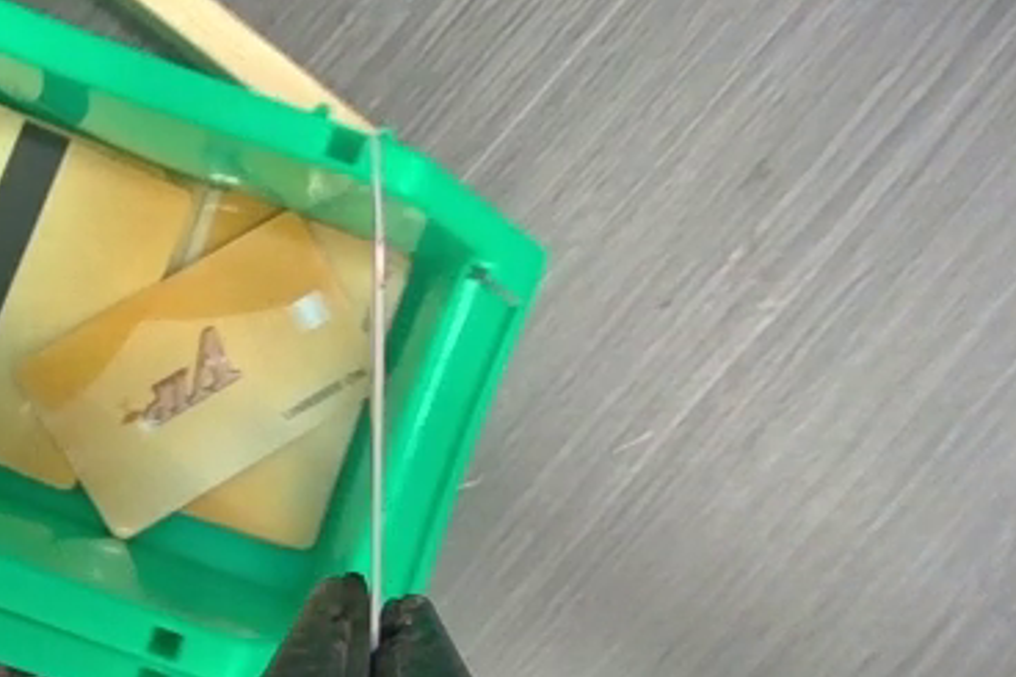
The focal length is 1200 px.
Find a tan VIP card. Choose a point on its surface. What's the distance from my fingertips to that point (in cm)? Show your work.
Where the fingertips would meet: at (375, 621), depth ~ 14.9 cm
Tan VIP card: at (213, 366), depth ~ 31.8 cm
Ahead = object depth - fingertip depth = 31.8 - 14.9 = 16.9 cm
Right of the fingertips ~ -4.6 cm
Down from the fingertips ~ -4.7 cm
Distance = sqrt(ahead**2 + right**2 + down**2) = sqrt(16.9**2 + (-4.6)**2 + (-4.7)**2) = 18.1 cm
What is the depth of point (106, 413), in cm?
31.4
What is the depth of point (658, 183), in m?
0.337
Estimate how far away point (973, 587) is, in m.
0.353
